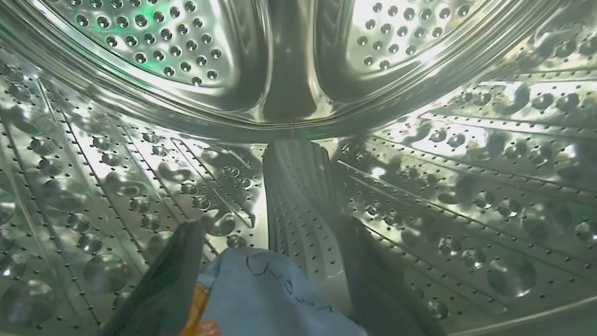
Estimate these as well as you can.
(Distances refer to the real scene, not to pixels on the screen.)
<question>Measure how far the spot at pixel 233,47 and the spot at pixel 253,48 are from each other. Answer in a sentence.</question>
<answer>The real-world distance between the spot at pixel 233,47 and the spot at pixel 253,48 is approximately 0.7 in.</answer>
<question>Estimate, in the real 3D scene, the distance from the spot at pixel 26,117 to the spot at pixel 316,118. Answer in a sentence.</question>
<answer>The Euclidean distance from the spot at pixel 26,117 to the spot at pixel 316,118 measures 9.9 in.</answer>
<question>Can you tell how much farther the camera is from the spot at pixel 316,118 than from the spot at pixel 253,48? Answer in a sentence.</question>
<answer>Behind the spot at pixel 253,48, at a greater camera distance, sits the spot at pixel 316,118, by 2.1 in.</answer>
